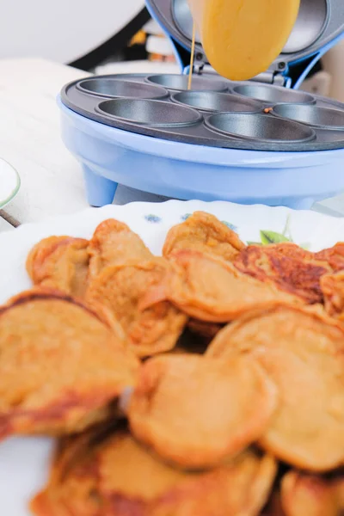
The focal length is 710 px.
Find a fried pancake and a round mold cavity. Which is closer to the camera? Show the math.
Fried pancake: at (212, 288), depth ~ 32.2 cm
Round mold cavity: at (260, 128), depth ~ 47.8 cm
Depths: 32.2 < 47.8
Answer: fried pancake
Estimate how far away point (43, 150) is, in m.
0.547
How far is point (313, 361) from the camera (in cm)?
30.4
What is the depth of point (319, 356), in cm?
30.7
